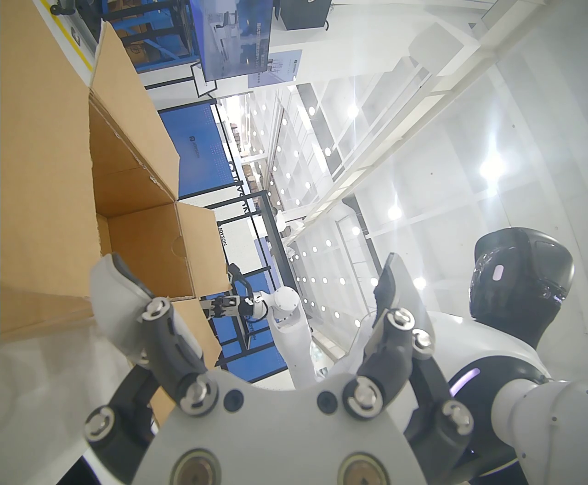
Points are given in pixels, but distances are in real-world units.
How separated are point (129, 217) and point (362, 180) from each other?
241.48 inches

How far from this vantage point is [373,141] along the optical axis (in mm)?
4791

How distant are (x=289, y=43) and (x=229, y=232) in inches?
110.16

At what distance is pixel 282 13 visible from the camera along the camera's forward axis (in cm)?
268.1

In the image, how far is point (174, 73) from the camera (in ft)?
9.01

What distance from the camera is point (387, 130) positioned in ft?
14.99

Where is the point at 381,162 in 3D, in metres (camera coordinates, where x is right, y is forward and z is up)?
(2.514, 5.452, 2.102)

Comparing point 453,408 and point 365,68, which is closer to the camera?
point 453,408

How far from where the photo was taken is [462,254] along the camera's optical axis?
15.607 feet

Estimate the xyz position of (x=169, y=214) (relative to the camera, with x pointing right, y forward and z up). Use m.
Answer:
(-0.255, 0.496, 0.073)

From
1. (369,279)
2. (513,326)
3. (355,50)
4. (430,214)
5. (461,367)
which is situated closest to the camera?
(461,367)

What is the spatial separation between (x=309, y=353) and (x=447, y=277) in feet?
19.53

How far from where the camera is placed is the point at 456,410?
0.06 metres

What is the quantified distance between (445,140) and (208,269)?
19.959 ft

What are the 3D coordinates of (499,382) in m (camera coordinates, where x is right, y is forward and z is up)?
(0.312, 0.285, -0.195)

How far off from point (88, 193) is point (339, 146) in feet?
19.44

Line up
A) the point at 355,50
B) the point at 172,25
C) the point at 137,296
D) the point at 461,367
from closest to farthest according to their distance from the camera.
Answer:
1. the point at 137,296
2. the point at 461,367
3. the point at 172,25
4. the point at 355,50

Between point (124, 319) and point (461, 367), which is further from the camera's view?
point (461, 367)

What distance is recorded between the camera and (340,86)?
4.57 meters

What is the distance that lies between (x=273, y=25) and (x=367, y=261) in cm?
539.4

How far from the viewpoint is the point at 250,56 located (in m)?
2.44

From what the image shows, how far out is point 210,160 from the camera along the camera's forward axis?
339.6 cm

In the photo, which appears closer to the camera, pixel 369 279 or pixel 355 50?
pixel 355 50
